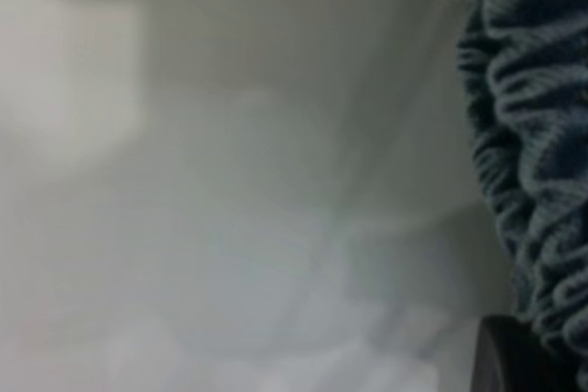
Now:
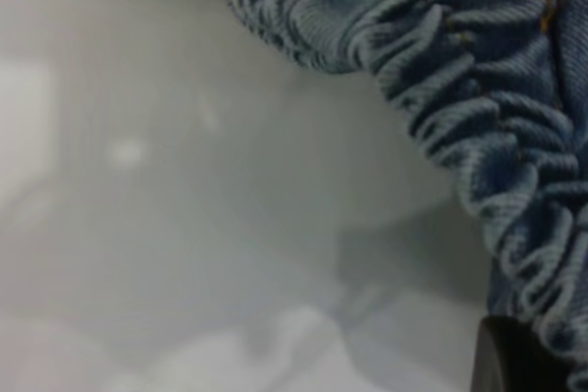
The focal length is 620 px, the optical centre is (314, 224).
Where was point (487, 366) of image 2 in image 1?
on the gripper
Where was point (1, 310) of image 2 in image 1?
out of view
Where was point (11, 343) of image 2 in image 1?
out of view
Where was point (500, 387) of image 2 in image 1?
on the gripper
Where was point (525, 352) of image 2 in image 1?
on the gripper
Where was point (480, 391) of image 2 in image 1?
on the gripper
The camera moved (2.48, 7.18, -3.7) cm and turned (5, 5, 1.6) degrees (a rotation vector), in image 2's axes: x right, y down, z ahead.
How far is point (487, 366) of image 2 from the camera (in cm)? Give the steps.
Match in image 1: it moves with the camera, so can't triangulate
Depth by eye ~ 12.2 cm
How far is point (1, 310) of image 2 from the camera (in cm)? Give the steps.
Match in image 1: out of view, so can't triangulate
Depth by eye ~ 20.4 cm
